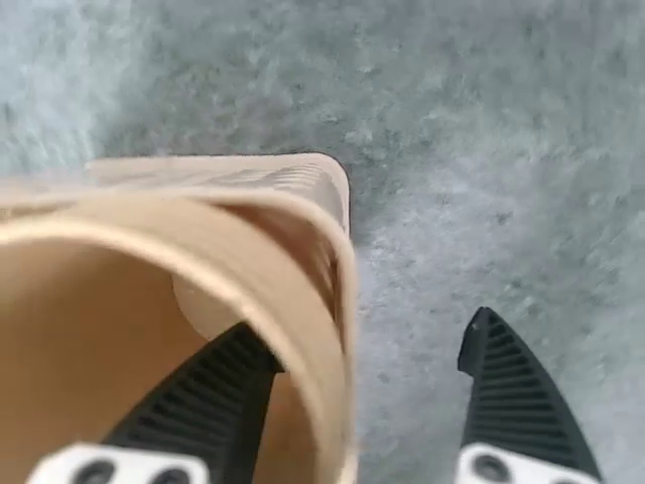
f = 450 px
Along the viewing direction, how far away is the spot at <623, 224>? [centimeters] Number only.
23.7
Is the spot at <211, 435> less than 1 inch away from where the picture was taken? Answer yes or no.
no
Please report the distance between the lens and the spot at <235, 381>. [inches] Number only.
3.9
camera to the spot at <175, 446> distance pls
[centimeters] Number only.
8.1
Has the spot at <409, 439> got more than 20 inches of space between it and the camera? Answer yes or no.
no
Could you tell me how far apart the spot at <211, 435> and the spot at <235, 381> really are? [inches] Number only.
0.6
